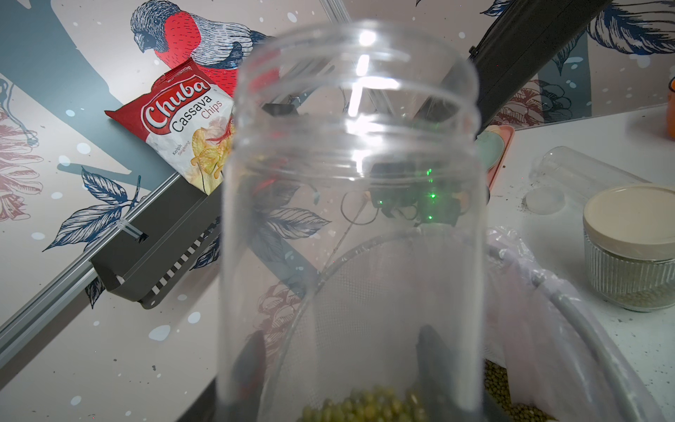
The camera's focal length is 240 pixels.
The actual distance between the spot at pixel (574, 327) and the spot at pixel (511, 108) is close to 721 mm.
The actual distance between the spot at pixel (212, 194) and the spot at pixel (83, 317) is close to 312 mm.
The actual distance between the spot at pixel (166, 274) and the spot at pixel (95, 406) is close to 299 mm.
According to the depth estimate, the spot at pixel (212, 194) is 375 mm from the camera.
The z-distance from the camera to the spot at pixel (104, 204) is 426 mm.
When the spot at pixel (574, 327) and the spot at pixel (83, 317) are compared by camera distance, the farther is the spot at pixel (83, 317).
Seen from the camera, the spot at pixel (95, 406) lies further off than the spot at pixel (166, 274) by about 64 mm.
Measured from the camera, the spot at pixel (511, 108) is 658 mm away.
